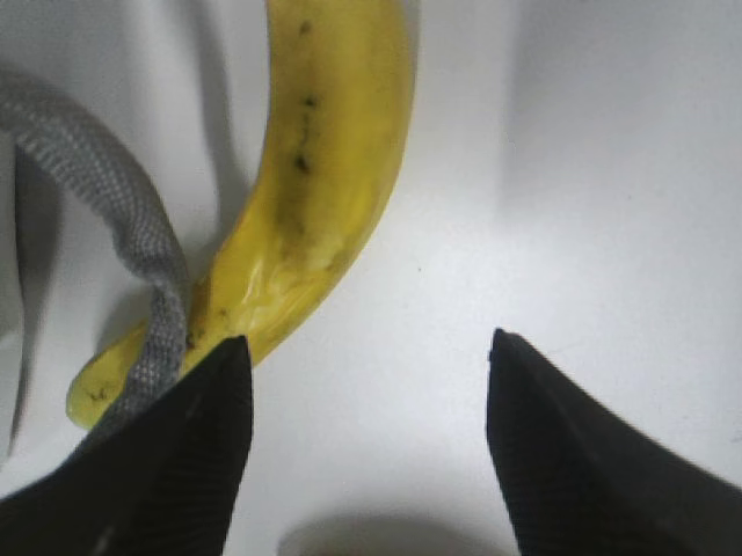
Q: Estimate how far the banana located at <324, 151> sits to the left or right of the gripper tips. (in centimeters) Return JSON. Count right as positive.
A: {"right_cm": -1}
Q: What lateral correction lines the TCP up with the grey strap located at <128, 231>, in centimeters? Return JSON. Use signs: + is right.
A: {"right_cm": -6}
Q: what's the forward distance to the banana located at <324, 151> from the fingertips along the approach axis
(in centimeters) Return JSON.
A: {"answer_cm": 4}
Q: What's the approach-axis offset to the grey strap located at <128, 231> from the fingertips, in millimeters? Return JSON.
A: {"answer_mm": 37}
